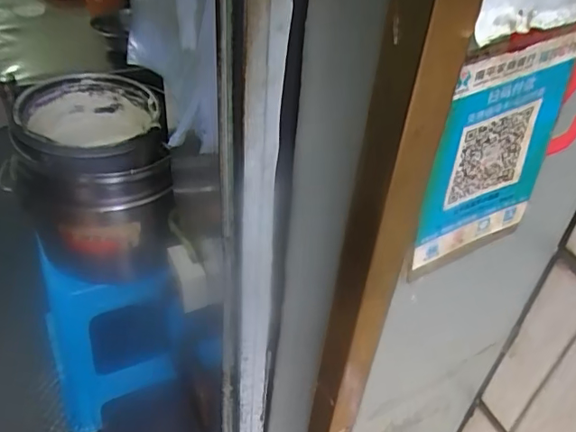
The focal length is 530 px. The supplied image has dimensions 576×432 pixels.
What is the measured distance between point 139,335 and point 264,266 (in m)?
0.81

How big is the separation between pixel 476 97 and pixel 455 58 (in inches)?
1.52

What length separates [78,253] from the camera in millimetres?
1048

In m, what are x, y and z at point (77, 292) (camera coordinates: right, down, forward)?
(-0.448, 0.163, 1.118)

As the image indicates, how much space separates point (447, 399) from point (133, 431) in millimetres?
940

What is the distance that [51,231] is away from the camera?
103.1cm

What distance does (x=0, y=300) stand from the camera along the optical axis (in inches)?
79.03

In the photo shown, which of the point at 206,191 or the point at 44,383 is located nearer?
the point at 206,191

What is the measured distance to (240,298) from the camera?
0.50 m

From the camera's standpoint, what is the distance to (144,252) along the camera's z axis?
1040 mm

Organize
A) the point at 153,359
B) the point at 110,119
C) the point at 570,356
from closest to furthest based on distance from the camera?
1. the point at 570,356
2. the point at 110,119
3. the point at 153,359

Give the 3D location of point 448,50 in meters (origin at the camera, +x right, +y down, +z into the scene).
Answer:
(0.073, -0.075, 0.245)

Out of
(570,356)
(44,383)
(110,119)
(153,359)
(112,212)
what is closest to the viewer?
(570,356)

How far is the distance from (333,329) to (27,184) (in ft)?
2.57

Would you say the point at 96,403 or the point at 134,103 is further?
the point at 96,403

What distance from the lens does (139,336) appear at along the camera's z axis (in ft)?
3.90

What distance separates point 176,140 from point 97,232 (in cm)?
24.9

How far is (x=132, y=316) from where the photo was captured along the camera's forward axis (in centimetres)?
114.8

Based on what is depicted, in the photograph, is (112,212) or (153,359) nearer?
(112,212)

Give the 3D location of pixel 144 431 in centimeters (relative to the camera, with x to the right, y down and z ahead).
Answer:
(-34.8, 52.0, 126.9)

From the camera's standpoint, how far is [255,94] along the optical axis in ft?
1.14

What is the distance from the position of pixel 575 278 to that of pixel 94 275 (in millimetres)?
884

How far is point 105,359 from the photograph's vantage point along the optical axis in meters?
1.25
